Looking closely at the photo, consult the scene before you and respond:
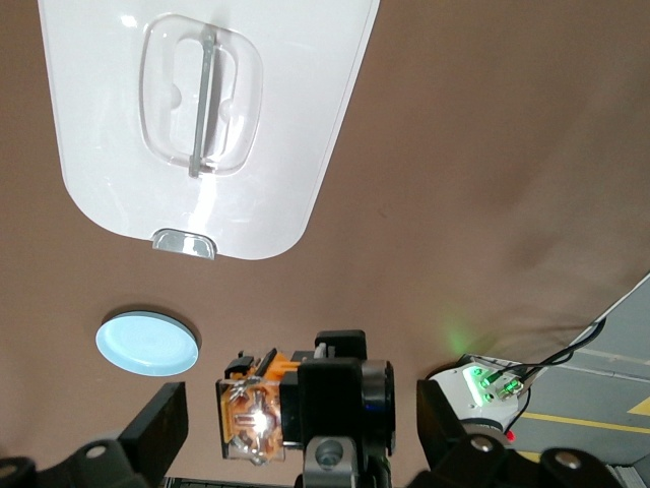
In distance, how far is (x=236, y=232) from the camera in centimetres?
41.6

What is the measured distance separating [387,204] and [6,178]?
530mm

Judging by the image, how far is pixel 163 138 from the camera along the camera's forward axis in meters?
0.35

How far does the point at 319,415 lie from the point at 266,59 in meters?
0.27

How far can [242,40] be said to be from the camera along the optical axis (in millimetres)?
304

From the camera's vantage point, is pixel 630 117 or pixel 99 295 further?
pixel 99 295

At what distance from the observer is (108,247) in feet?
2.01

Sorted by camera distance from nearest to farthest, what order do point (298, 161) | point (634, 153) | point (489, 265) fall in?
point (298, 161), point (634, 153), point (489, 265)

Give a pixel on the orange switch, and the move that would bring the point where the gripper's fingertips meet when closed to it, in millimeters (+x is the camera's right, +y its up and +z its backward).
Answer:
(255, 410), offset (-29, -31, -52)

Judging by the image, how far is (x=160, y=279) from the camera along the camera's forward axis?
2.168 feet

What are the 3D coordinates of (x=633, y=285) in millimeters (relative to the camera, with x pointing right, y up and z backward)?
(563, -73, -716)

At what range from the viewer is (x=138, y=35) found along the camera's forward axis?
0.980ft

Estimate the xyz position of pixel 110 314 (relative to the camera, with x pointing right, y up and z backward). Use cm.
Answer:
(-39.6, -12.6, -71.2)

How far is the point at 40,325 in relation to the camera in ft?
2.37

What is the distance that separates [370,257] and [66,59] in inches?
18.51

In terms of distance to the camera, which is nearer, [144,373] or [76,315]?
[76,315]

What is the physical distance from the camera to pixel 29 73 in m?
0.45

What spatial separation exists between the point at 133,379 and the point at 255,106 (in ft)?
2.45
